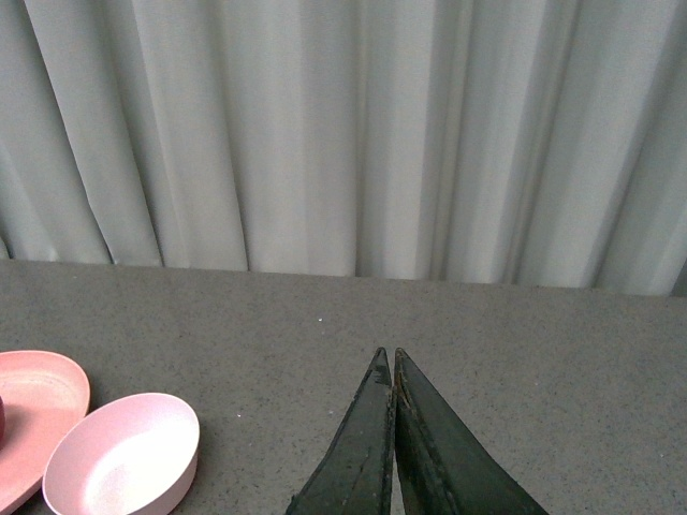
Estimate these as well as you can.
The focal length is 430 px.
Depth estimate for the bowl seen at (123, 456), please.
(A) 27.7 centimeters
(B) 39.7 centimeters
(B)
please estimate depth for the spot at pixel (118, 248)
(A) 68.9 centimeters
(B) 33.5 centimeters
(A)
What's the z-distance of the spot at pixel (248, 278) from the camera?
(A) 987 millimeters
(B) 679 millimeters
(B)
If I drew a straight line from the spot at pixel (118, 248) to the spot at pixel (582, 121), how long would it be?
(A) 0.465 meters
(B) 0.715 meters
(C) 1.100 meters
(B)
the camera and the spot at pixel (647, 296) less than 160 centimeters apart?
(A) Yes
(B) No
(A)
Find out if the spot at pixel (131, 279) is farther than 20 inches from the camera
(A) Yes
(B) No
(A)
